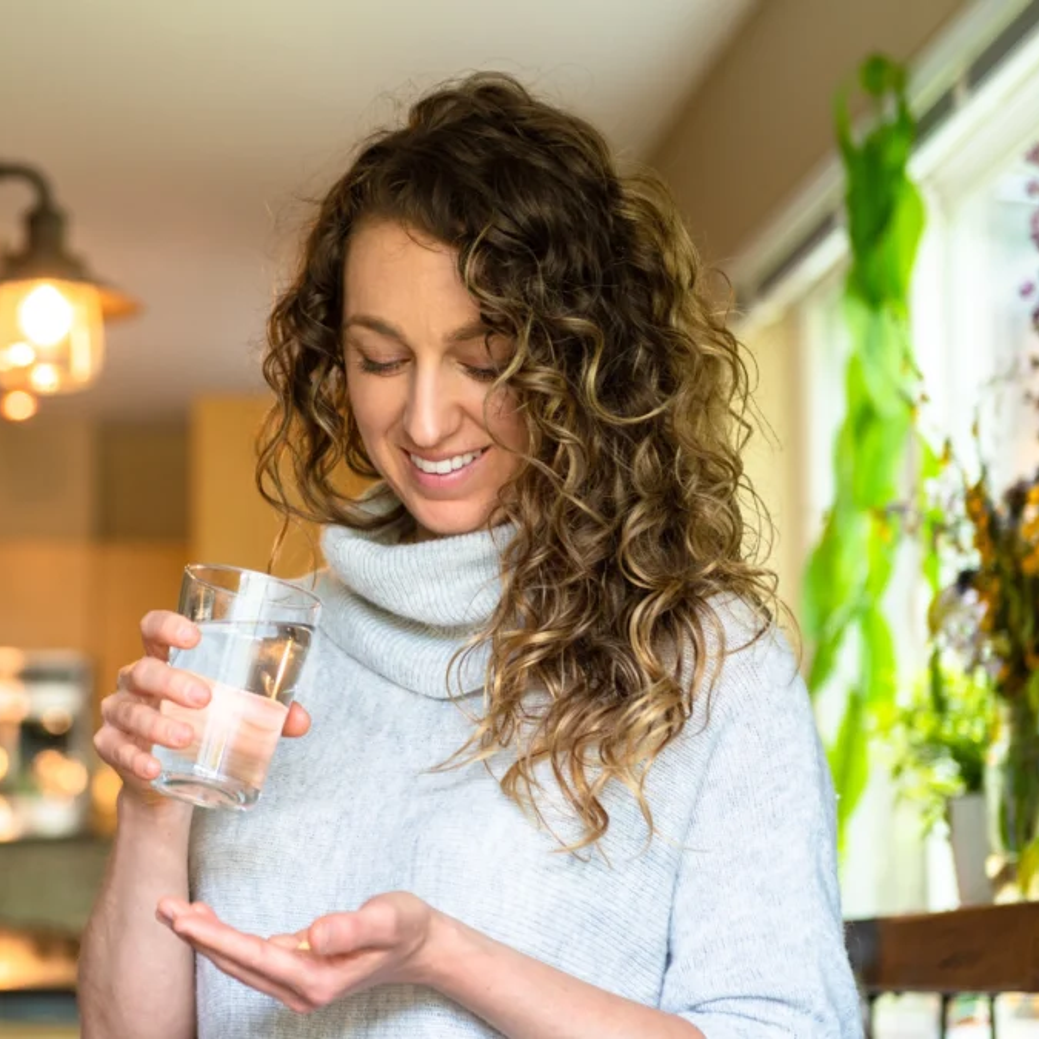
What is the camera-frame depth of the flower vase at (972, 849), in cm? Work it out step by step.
Edge pixels: (966, 792), (976, 905)
Actual span parallel to the image plane ~ 12.8 cm
Span in the image = sqrt((976 - 966)**2 + (905 - 792)**2) = 113 px
Focal length ~ 1860 px
Depth = focal length * actual span / span in the image = 1860 * 12.8 / 113 = 210.7 cm
